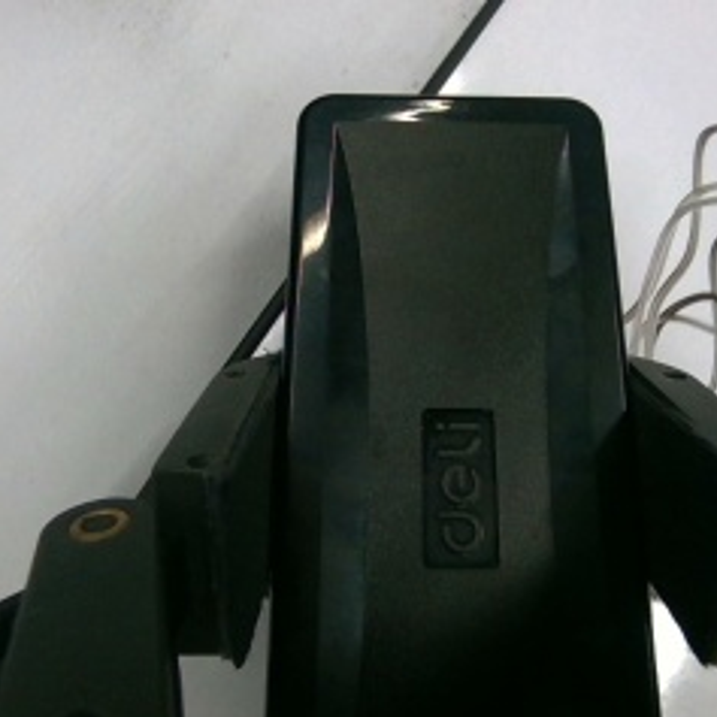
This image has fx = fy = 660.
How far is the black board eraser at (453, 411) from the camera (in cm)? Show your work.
Real size ≈ 4.1 cm
Edge pixels: (285, 411), (624, 411)
Apparent size = 624 − 285 = 339 px
Depth = focal length × real size ÷ apparent size = 660 × 4.1 ÷ 339 = 8.0 cm
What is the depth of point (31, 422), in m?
0.128
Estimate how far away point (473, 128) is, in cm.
9.1
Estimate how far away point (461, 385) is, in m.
0.080
